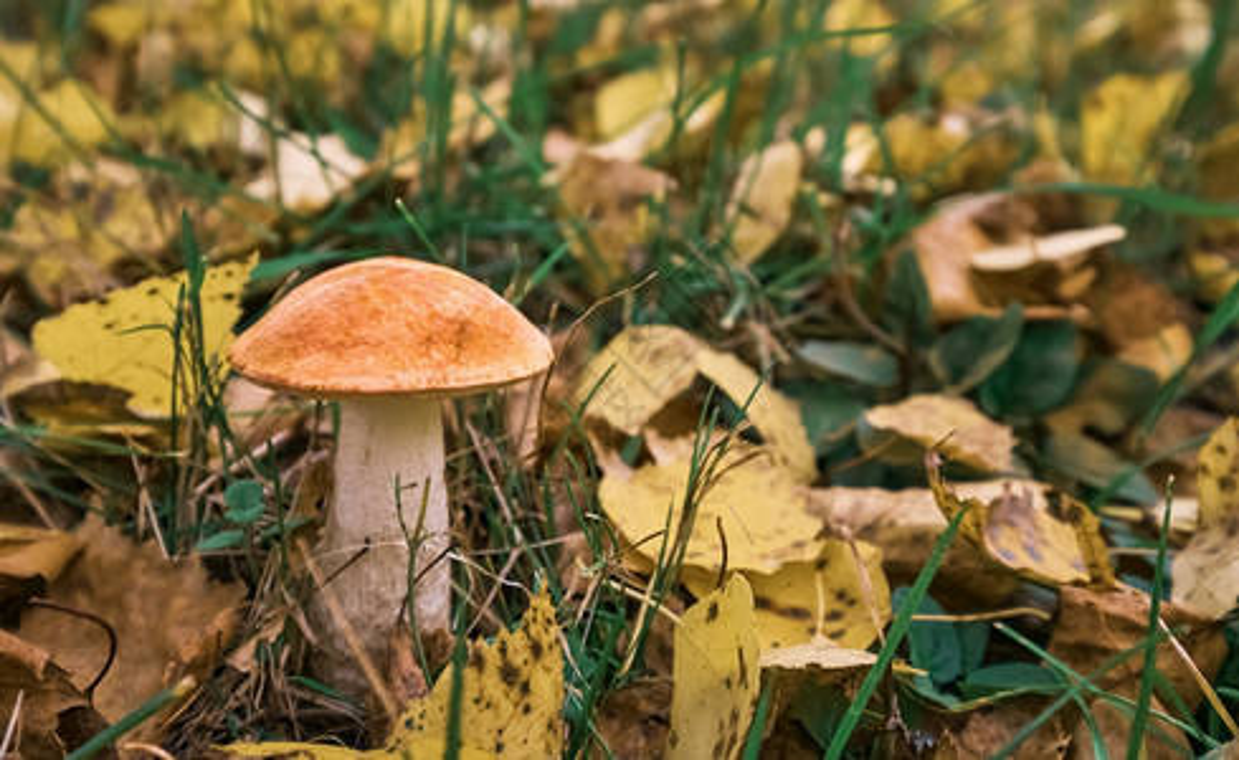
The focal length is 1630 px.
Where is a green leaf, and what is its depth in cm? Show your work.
Position in the image: (1035, 373)
Edge pixels: (994, 414), (1075, 328)
Span in the image = sqrt((1075 - 994)^2 + (414 - 328)^2) = 118 px
Actual span ≈ 3.8 cm
Distance = focal length * actual span / span in the image = 1630 * 3.8 / 118 = 52.5 cm
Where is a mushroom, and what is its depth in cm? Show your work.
Position in the image: (386, 426)
Edge pixels: (361, 690), (401, 259)
Span in the image = sqrt((401 - 361)^2 + (690 - 259)^2) = 433 px
Actual span ≈ 10.0 cm
Distance = focal length * actual span / span in the image = 1630 * 10.0 / 433 = 37.6 cm
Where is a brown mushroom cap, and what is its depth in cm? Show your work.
Position in the image: (391, 335)
Edge pixels: (234, 343), (540, 333)
Span in the image = sqrt((540 - 234)^2 + (343 - 333)^2) = 306 px
Actual span ≈ 6.9 cm
Distance = focal length * actual span / span in the image = 1630 * 6.9 / 306 = 36.8 cm
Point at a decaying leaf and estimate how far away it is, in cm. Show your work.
Position in the image: (672, 373)
Edge pixels: (591, 361), (804, 429)
Span in the image = sqrt((804 - 591)^2 + (429 - 361)^2) = 224 px
Actual span ≈ 6.6 cm
Distance = focal length * actual span / span in the image = 1630 * 6.6 / 224 = 48.0 cm
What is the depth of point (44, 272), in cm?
52.5
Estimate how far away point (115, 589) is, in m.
0.41
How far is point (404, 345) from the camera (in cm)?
36.4
